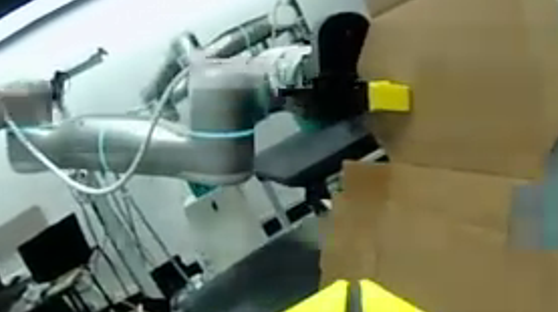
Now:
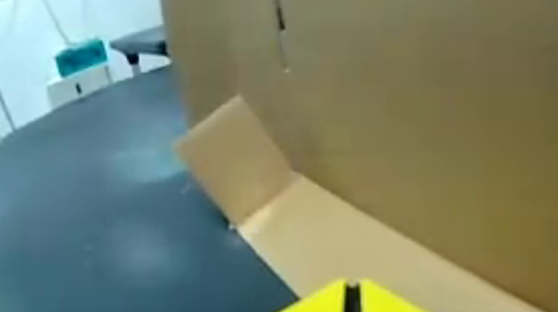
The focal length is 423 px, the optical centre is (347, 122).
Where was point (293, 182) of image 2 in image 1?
out of view
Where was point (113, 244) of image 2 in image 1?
out of view
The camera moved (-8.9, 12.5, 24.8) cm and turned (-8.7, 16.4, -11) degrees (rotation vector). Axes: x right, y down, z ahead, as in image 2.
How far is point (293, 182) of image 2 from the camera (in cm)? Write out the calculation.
In image 1: out of view, so can't triangulate
Depth ≈ 19.6 cm
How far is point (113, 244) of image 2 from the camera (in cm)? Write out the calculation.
In image 1: out of view, so can't triangulate
Depth ≈ 16.9 cm
